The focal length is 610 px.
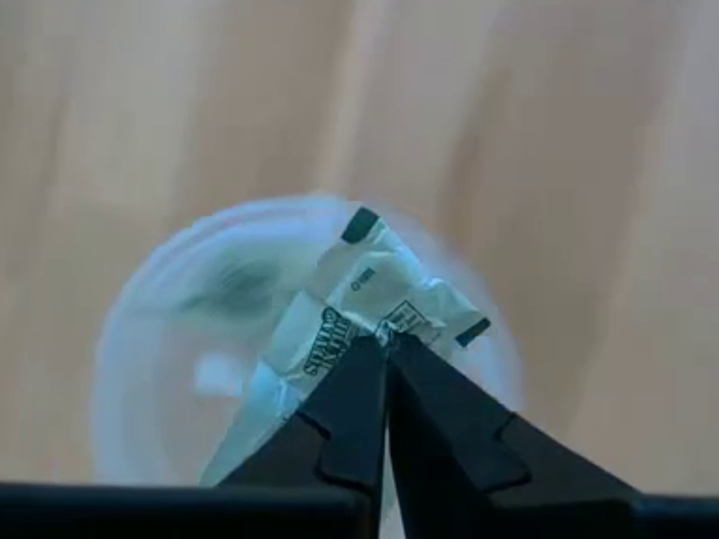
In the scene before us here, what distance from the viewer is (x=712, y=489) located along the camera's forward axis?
192mm

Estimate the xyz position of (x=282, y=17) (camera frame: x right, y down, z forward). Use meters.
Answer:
(-0.026, -0.082, 0.196)

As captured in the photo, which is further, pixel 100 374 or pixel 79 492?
pixel 100 374

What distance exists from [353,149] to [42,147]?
0.374 ft

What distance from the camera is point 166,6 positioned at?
0.201m

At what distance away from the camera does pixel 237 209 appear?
0.202 m

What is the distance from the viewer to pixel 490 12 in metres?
0.188

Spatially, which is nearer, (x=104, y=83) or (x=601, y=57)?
(x=601, y=57)

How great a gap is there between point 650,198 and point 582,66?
4.4 centimetres

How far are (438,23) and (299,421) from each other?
15.4 centimetres

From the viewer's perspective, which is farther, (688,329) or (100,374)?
(100,374)

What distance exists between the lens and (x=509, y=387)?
7.74 inches

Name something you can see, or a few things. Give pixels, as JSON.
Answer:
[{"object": "clear cup", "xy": [171, 367]}]

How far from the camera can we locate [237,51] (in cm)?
19.9

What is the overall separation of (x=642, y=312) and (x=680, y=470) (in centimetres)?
4.9

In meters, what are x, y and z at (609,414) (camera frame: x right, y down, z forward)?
(0.076, 0.044, 0.194)

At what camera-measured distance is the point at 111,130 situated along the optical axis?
20.6 centimetres

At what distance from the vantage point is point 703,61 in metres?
0.182
